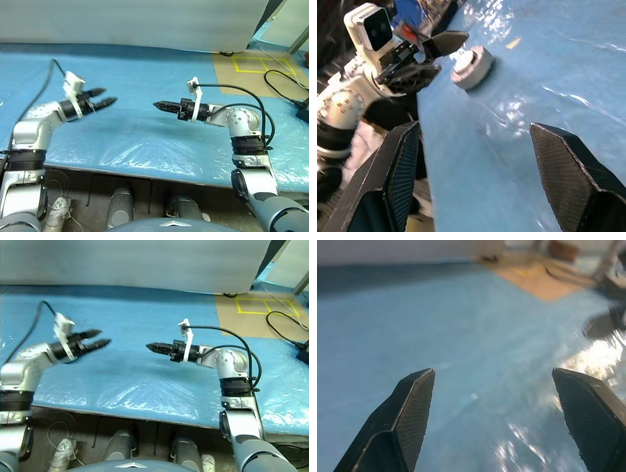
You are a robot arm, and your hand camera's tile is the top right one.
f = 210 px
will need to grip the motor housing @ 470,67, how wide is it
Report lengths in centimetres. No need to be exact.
About 9cm
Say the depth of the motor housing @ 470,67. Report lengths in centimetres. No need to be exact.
About 40cm
